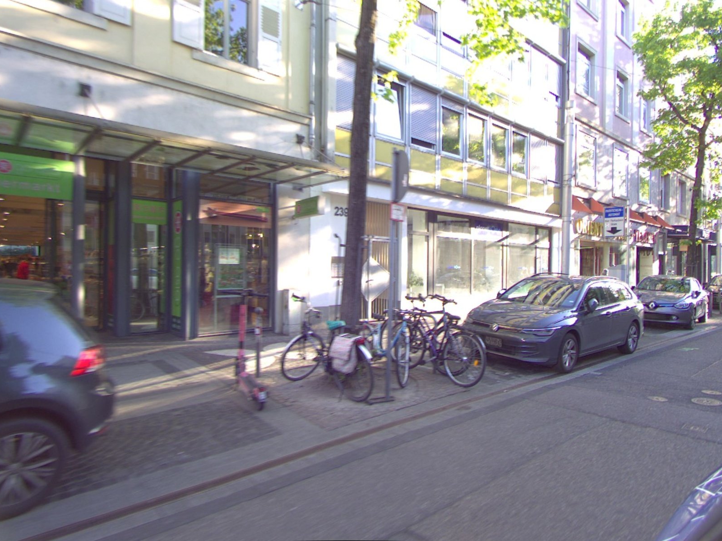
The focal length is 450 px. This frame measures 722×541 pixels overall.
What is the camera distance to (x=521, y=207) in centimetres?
1550

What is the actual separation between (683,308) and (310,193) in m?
10.5

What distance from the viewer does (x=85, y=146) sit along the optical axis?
23.7 feet

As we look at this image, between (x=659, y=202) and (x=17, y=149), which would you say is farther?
(x=659, y=202)

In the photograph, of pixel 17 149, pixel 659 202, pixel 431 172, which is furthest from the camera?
pixel 659 202

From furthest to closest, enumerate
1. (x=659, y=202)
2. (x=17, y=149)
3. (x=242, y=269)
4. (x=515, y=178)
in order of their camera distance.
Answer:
(x=659, y=202), (x=515, y=178), (x=242, y=269), (x=17, y=149)

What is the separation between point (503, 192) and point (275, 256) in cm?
917

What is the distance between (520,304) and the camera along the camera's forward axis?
7.60m

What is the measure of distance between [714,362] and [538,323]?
3448 mm

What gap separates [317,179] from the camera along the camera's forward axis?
396 inches

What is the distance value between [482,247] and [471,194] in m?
5.34

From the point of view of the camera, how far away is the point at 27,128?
18.7 feet

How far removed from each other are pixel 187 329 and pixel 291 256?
2.59 meters

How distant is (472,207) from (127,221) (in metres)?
9.45

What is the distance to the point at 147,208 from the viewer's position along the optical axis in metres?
8.55

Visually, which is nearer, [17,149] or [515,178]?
[17,149]

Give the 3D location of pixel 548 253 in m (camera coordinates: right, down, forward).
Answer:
(7.49, -0.66, 18.12)

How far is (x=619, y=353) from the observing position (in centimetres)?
863

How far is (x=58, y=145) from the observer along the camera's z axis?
7.00m

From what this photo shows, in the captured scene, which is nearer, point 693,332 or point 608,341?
point 608,341

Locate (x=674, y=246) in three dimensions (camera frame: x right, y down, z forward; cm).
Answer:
(1999, -150, 2914)

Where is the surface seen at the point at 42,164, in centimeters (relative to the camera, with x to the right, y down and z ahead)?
(-501, -161, 688)

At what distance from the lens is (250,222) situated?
358 inches
